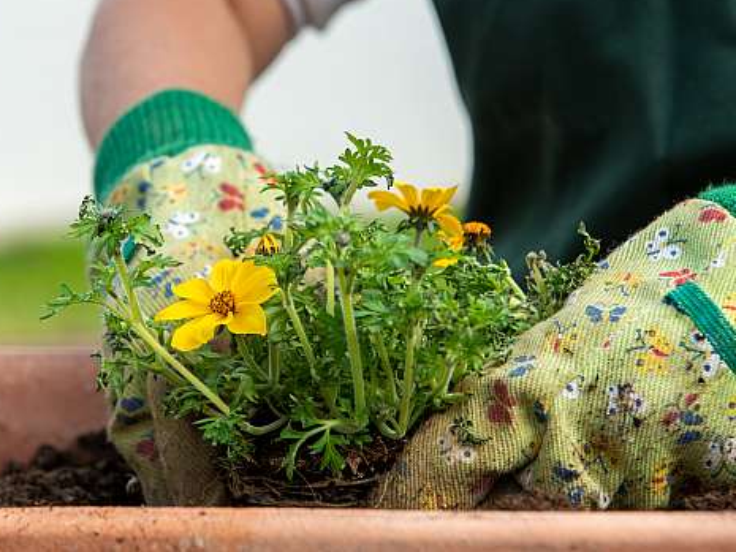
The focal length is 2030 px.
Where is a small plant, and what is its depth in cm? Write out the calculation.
Pixel: (314, 312)
Edge pixels: (48, 312), (584, 274)
Span in pixels = sqrt((584 - 48)^2 + (312 - 274)^2) = 537 px
True span ≈ 23.5 cm
Depth = focal length * true span / span in pixels = 2030 * 23.5 / 537 = 88.8 cm
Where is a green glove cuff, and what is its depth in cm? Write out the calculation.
Pixel: (163, 133)
Edge pixels: (97, 158), (230, 109)
Span in pixels = sqrt((230 - 97)^2 + (158 - 109)^2) = 142 px
True span ≈ 7.7 cm
Depth = focal length * true span / span in pixels = 2030 * 7.7 / 142 = 110.1 cm
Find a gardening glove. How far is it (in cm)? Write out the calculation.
Pixel: (195, 223)
Edge pixels: (163, 505), (189, 94)
Span in pixels = sqrt((189 - 163)^2 + (505 - 94)^2) = 412 px
True span ≈ 21.0 cm
Depth = focal length * true span / span in pixels = 2030 * 21.0 / 412 = 103.5 cm
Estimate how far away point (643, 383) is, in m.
0.881
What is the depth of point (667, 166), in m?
1.118
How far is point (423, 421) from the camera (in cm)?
90.6
